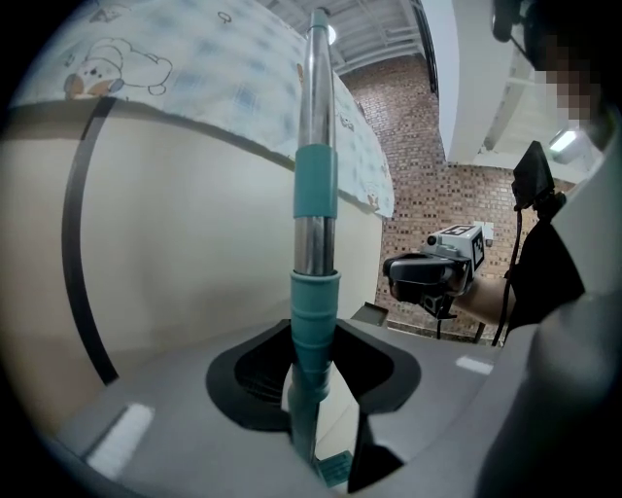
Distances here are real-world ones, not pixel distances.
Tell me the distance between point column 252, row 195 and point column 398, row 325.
Roughly 249.7 centimetres.
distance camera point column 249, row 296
About 18.0 centimetres from the camera.
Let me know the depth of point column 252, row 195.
17.2 centimetres from the camera.
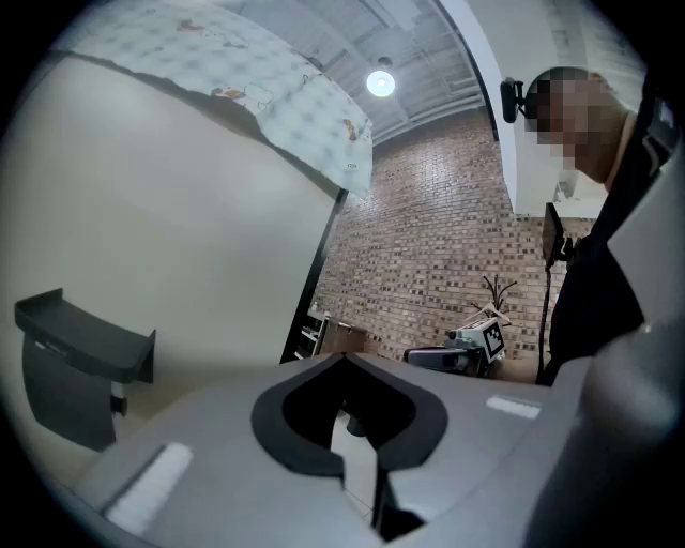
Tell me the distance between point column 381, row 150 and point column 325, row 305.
Roughly 362.3 centimetres.
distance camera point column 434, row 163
About 204.3 centimetres from the camera.
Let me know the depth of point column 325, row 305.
256.2 centimetres from the camera.
